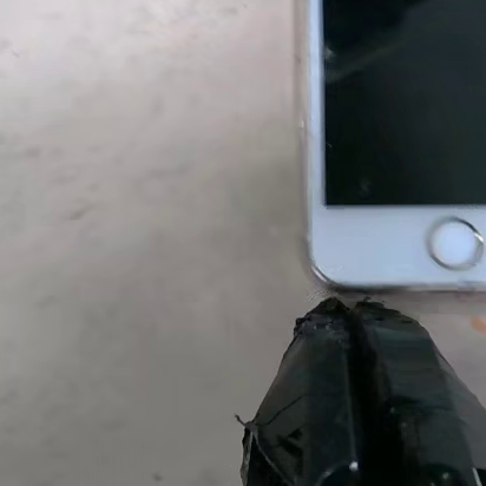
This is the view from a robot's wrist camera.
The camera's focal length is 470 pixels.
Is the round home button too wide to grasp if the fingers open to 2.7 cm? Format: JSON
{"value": false}
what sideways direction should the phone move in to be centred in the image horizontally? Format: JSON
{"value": "left"}
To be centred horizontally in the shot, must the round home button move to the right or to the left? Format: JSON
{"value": "left"}
